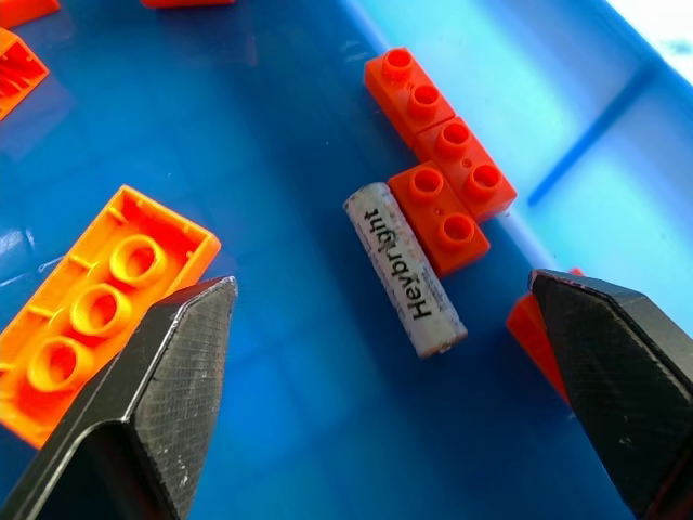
Of the surface at (125, 80) and the surface at (273, 367), the more distant from the viewpoint is the surface at (125, 80).
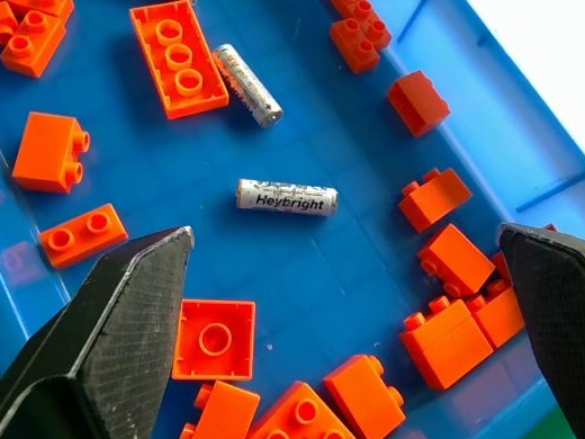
Of the surface at (237, 128) and the surface at (329, 373), the more distant from the viewpoint is the surface at (237, 128).
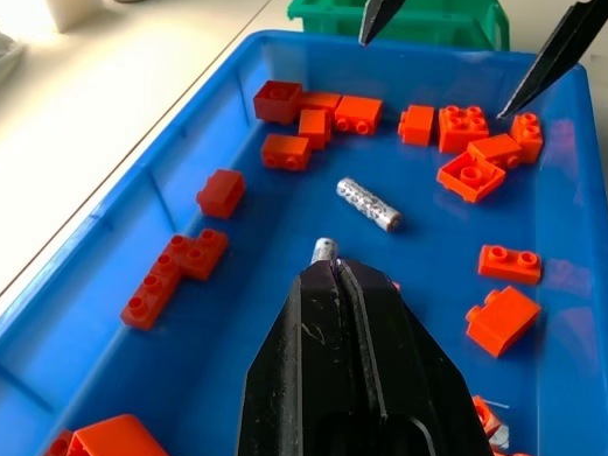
Of the surface at (444, 336) and the surface at (502, 77), the more distant from the viewpoint is the surface at (502, 77).
